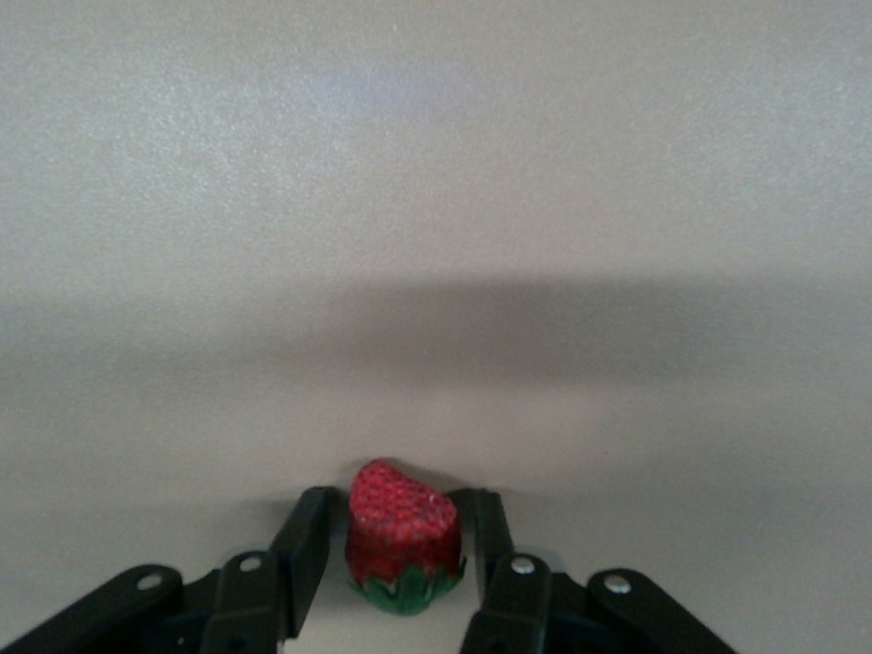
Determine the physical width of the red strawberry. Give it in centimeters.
2.9
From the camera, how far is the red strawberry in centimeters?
12.9
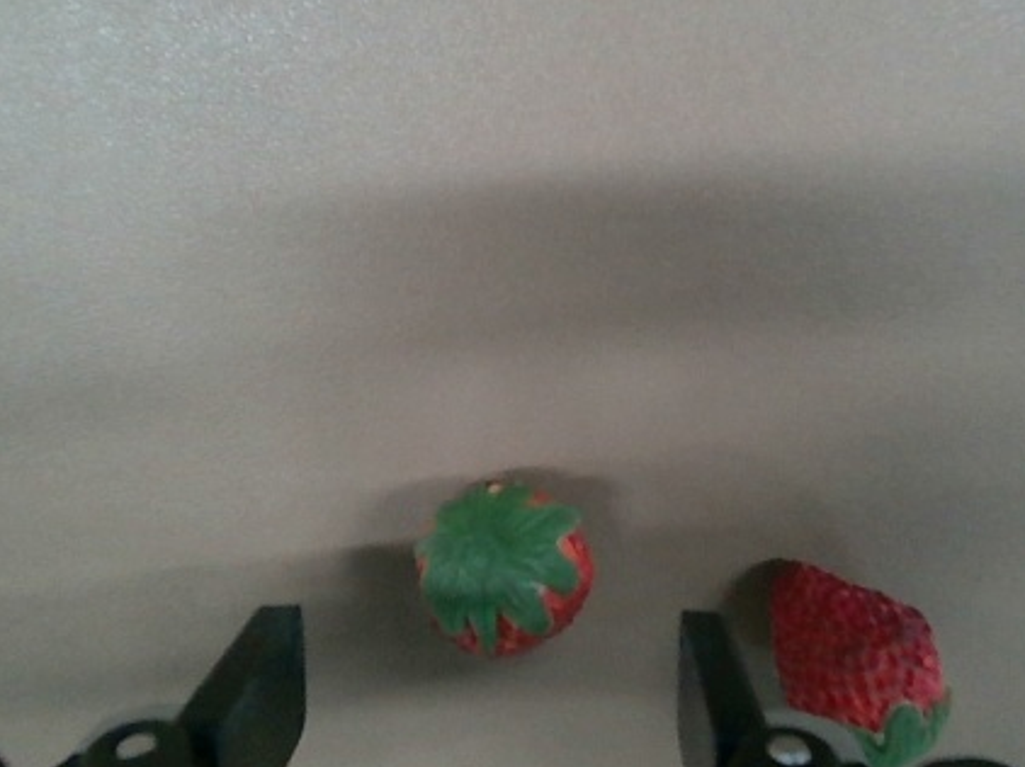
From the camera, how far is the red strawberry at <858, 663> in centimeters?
16.8
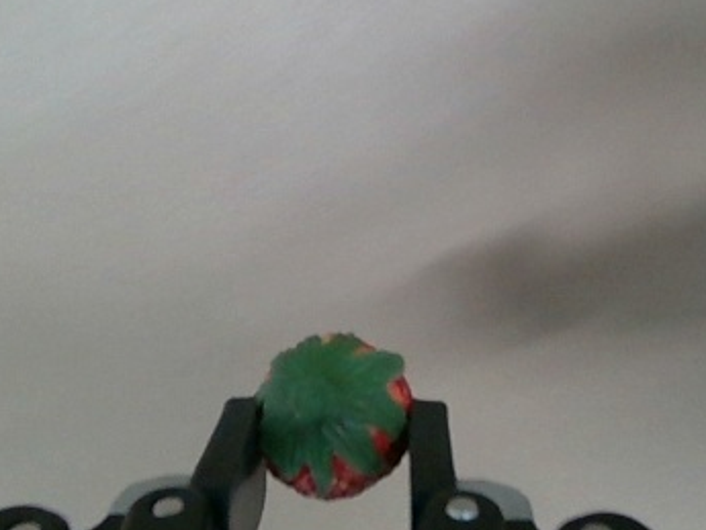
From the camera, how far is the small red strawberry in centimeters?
14.8
